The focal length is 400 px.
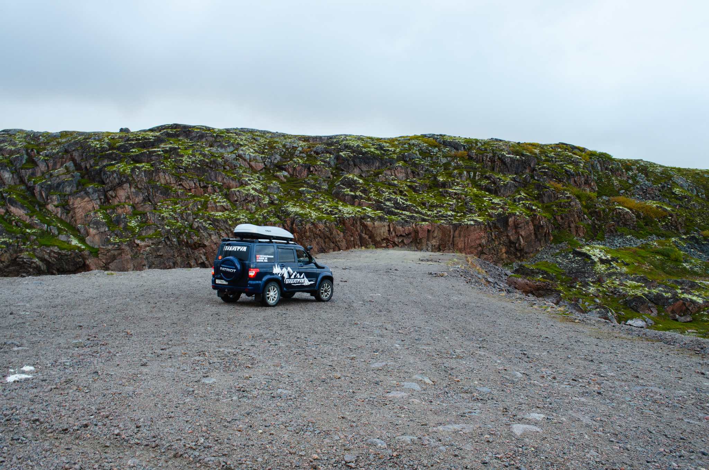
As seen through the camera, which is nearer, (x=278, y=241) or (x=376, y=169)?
(x=278, y=241)

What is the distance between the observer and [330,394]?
6242mm

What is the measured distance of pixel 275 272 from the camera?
14.1 meters

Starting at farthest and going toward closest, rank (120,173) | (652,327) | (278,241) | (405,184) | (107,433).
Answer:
1. (405,184)
2. (120,173)
3. (652,327)
4. (278,241)
5. (107,433)

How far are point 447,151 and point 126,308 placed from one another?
73082mm

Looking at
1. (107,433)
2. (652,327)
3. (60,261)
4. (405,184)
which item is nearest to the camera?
(107,433)

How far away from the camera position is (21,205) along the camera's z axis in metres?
49.0

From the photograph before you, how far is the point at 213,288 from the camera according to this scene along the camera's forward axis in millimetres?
14086

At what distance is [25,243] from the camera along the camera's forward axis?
4400 centimetres

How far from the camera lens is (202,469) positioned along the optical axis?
4.06m

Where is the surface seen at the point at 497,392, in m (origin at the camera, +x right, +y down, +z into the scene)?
(2.41, 2.64, 6.66)

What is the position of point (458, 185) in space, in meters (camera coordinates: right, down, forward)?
(17.11, -8.20, 65.62)

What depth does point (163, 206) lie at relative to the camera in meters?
50.5

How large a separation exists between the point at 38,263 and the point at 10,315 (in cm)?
3997

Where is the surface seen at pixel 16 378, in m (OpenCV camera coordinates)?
(-5.20, 2.21, 6.11)

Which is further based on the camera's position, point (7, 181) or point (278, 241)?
point (7, 181)

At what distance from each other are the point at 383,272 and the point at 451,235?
28233 mm

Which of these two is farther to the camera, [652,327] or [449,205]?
[449,205]

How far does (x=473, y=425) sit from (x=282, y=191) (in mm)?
55235

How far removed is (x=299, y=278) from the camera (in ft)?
49.0

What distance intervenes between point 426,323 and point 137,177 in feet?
172

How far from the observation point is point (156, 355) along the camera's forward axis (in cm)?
779

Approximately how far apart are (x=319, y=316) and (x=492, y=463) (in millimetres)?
8738
